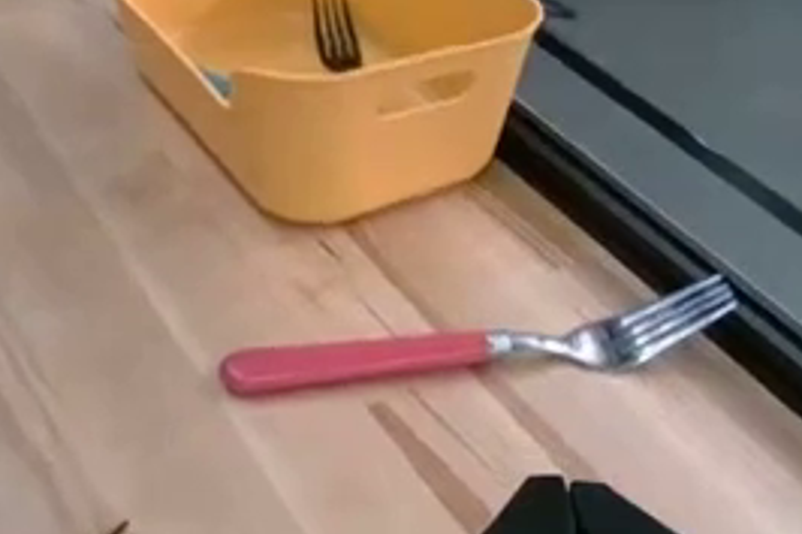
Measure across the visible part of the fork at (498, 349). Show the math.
True size ≈ 18.8 cm
Edge pixels: (232, 392), (723, 314)
Size in the image = √((723 - 232)² + (392 - 314)²) = 497 px
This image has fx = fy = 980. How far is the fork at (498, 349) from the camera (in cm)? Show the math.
Depth = focal length × true size / size in the image = 980 × 18.8 / 497 = 37.1 cm
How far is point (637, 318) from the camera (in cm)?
38.2
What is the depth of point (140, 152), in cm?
44.8
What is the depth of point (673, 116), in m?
2.346
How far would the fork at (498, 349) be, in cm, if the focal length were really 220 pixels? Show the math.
Depth = focal length × true size / size in the image = 220 × 18.8 / 497 = 8.3 cm
